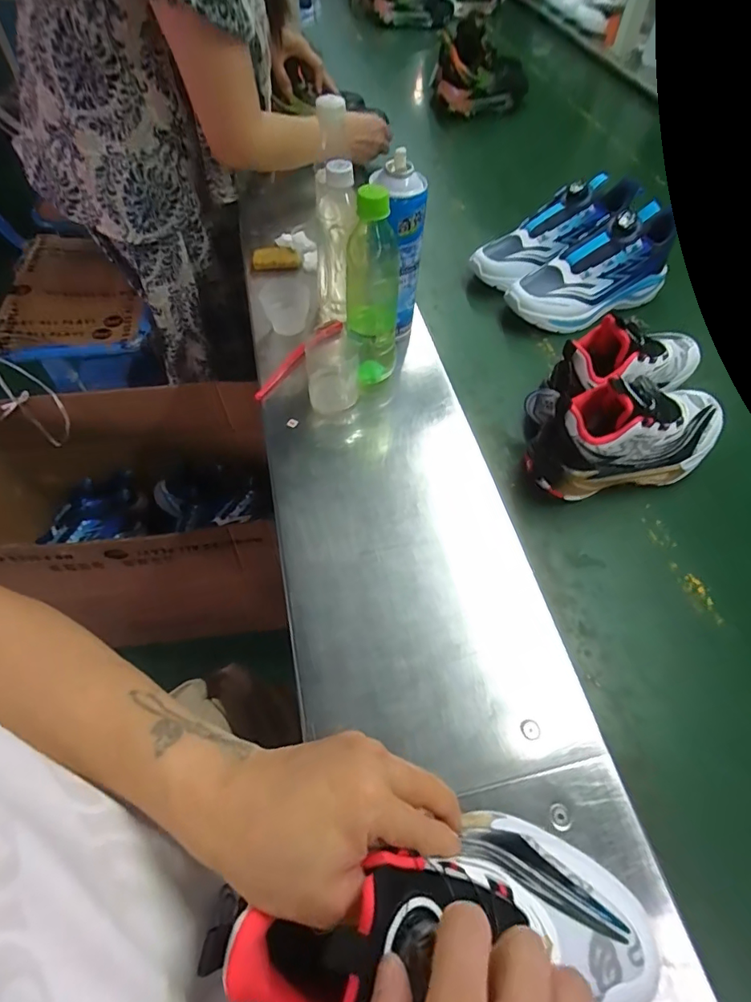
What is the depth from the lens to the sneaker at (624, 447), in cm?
52.9
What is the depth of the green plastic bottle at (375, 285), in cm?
53.5
